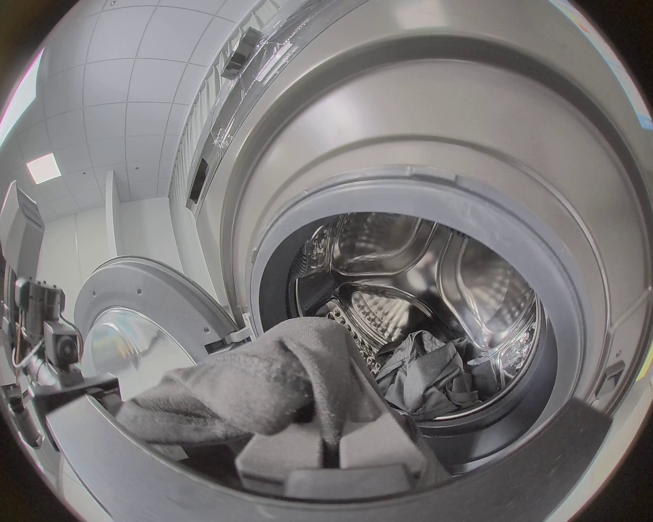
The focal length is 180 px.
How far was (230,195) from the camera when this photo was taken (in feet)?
0.581

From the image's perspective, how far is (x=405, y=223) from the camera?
35.2cm

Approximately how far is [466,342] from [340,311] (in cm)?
32.6

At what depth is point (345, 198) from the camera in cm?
9.5

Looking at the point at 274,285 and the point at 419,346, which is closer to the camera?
the point at 274,285

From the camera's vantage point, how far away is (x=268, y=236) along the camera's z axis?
0.486ft

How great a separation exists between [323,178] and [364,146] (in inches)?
1.29

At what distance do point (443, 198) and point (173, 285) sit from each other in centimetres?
32.5

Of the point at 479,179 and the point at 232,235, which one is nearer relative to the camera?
the point at 479,179

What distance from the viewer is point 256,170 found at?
0.144 m

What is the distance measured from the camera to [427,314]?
35.2cm

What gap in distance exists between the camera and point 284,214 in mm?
129

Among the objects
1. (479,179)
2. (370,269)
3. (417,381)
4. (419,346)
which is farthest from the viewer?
(370,269)

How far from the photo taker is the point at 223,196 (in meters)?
0.187

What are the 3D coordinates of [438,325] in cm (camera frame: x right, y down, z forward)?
(25.0, 14.5, 34.0)

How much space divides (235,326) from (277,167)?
24.1 cm

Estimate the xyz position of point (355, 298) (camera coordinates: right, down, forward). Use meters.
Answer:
(0.086, 0.111, 0.498)
